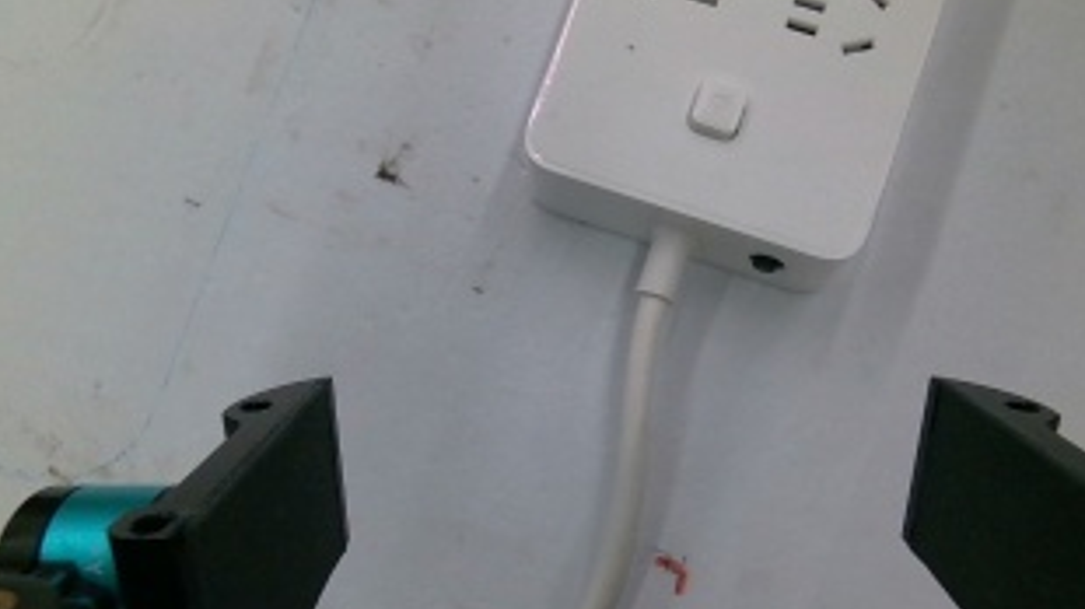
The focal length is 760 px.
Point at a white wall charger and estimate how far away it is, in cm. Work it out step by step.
Position in the image: (722, 106)
Endpoints: (562, 43), (895, 151)
Size in pixels = √((895 - 562)² + (151 - 43)²) = 350 px
Real size ≈ 8.5 cm
Distance from the camera = focal length · real size / size in pixels = 760 · 8.5 / 350 = 18.5 cm
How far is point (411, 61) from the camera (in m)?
0.220
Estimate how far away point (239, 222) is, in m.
0.218
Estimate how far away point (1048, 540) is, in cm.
8.3
